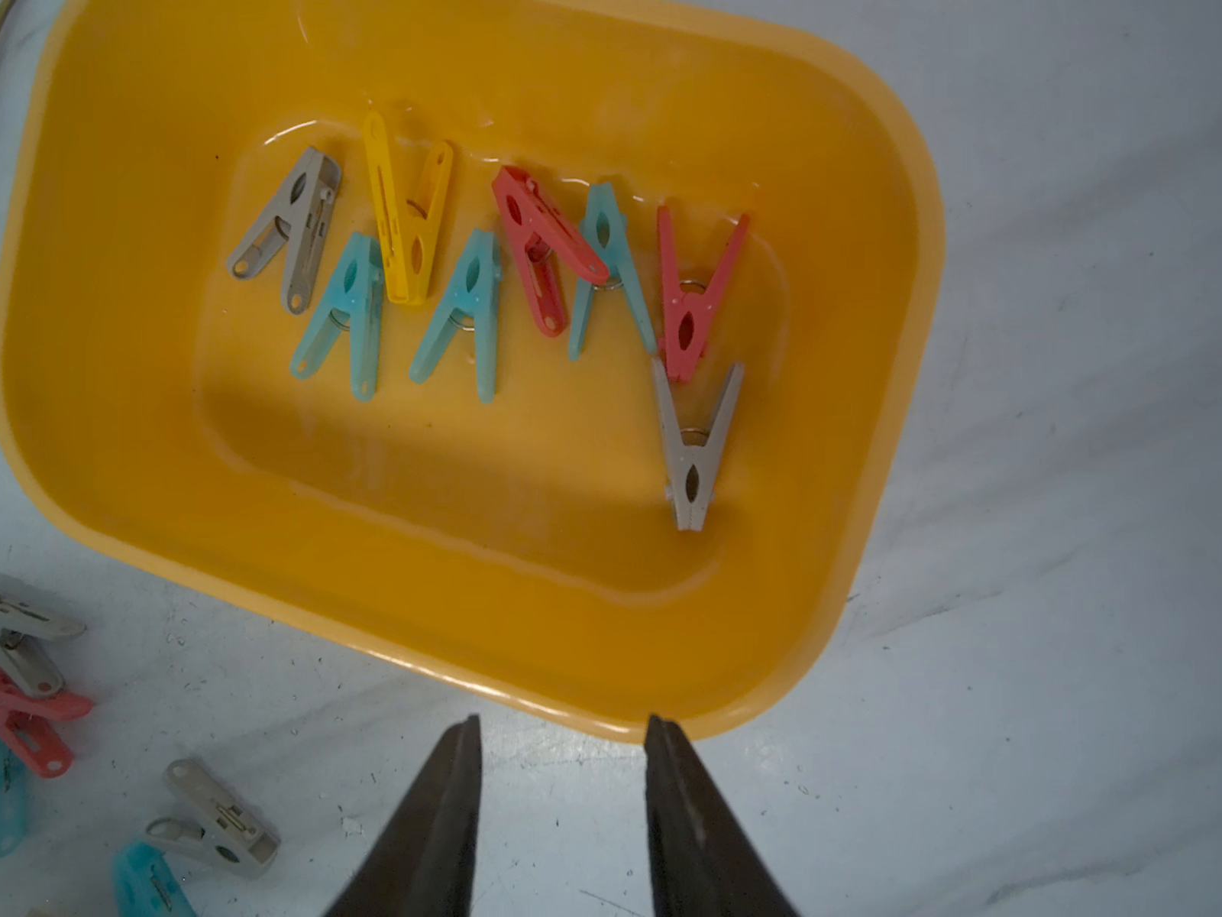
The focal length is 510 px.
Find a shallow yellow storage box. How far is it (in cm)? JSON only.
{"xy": [111, 493], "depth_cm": 17.5}
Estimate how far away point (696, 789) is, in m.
0.075
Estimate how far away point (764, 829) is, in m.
0.188
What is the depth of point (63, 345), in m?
0.164
